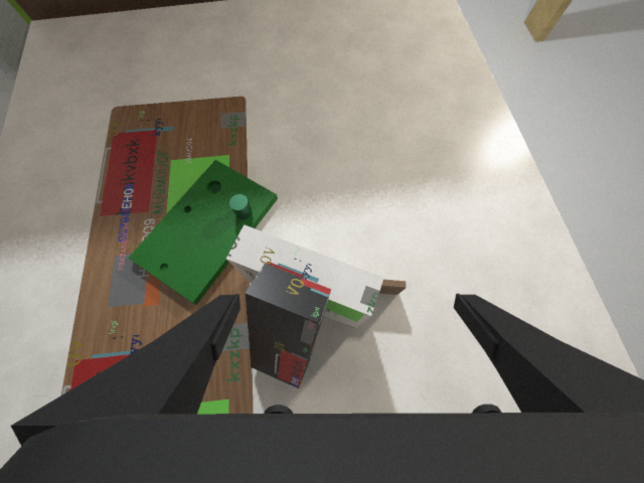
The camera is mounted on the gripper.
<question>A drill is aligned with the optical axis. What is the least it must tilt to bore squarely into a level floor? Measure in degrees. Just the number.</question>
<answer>21</answer>
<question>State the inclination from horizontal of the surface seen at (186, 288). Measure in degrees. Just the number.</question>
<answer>0</answer>
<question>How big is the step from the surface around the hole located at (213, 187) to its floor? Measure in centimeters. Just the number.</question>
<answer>0.9</answer>
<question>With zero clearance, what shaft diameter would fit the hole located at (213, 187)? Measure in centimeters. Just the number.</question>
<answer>2.2</answer>
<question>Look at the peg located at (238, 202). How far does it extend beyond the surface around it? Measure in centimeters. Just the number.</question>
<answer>2.8</answer>
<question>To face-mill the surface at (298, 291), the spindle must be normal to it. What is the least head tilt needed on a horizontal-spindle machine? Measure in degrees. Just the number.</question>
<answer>67</answer>
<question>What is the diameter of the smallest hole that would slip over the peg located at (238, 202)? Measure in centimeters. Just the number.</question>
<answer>2.4</answer>
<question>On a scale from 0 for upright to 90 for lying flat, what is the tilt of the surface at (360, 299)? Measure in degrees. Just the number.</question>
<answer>90</answer>
